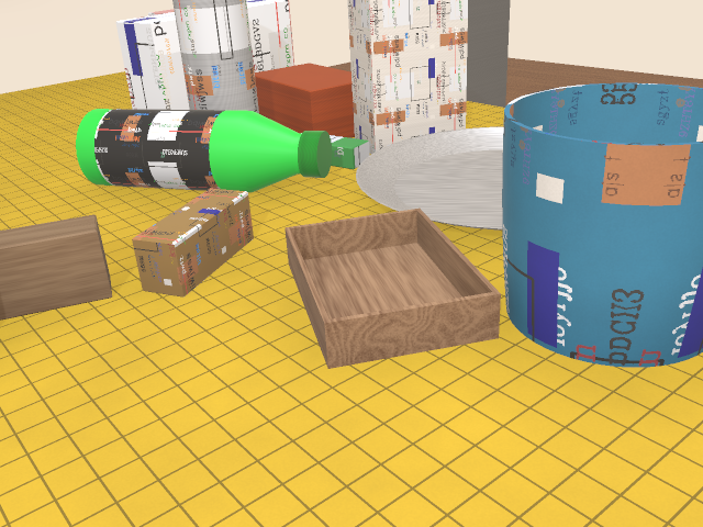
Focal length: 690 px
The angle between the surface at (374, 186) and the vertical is 66 degrees.
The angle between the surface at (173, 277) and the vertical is 0 degrees.
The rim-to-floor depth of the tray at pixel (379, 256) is 1.9 cm.
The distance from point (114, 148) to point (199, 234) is 15.5 cm.
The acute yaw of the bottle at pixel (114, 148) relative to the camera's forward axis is 72 degrees.
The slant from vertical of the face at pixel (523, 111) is 0 degrees.
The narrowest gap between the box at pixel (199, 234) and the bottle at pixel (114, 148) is 4.9 cm.
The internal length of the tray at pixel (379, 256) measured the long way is 9.6 cm.
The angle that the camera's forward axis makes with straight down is 64 degrees.
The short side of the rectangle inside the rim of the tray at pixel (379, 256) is 6.8 cm.
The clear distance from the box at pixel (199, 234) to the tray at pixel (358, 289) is 3.4 cm.
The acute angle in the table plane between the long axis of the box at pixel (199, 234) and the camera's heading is 22 degrees.
